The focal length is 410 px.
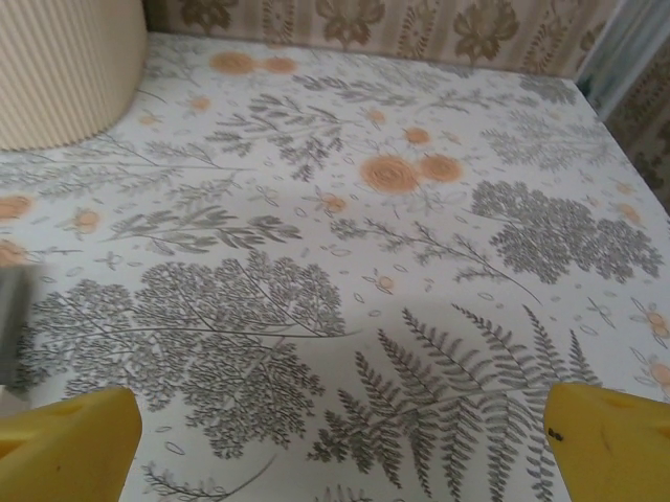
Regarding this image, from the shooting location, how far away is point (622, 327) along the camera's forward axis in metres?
0.23

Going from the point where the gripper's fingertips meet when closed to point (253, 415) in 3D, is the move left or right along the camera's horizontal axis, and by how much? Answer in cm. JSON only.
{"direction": "left", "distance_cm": 3.8}

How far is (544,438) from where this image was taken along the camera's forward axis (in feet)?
0.62

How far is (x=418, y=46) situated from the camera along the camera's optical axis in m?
0.43

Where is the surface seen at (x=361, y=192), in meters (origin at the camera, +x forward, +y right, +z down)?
(0.276, 0.016, -0.039)

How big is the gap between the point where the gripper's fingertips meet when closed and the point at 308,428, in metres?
0.10

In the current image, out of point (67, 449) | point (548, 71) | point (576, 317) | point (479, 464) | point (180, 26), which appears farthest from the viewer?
point (548, 71)

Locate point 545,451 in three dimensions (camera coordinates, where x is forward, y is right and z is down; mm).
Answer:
(186, 96, 92)

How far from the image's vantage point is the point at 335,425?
18.2cm

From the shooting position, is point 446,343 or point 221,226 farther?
point 221,226

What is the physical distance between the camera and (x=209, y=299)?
0.696ft

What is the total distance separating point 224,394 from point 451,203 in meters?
0.19

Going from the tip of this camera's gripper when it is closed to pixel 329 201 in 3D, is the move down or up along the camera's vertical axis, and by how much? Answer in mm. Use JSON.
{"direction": "up", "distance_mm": 68}

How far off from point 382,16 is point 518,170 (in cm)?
22.0

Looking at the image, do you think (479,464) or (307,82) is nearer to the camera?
(479,464)

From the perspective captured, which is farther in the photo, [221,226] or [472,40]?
[472,40]

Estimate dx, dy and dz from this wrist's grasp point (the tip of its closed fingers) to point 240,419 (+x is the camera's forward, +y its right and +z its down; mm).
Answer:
(85, -44, 39)

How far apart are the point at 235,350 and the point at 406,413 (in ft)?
0.28

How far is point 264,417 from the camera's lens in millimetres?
180

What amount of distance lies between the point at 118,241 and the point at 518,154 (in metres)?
0.29

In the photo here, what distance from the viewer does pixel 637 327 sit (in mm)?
235

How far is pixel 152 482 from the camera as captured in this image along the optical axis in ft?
0.52

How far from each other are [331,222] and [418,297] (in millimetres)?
71

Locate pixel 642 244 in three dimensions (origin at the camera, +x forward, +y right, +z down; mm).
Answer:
(280, 211, -5)

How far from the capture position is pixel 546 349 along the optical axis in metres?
0.22

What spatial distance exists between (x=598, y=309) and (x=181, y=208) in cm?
25.7

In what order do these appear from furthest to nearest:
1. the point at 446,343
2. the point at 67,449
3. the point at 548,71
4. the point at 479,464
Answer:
the point at 548,71, the point at 446,343, the point at 479,464, the point at 67,449
